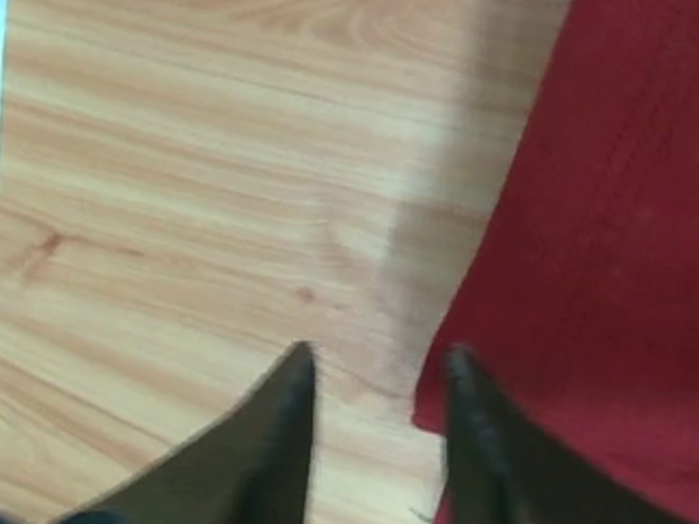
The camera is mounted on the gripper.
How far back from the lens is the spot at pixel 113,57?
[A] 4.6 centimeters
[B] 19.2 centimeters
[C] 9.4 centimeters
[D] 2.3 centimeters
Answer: B
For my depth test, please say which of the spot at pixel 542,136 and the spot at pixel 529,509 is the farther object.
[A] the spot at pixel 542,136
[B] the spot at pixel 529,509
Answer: A
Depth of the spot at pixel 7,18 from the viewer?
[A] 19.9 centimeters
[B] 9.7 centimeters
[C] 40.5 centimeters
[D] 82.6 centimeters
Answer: A
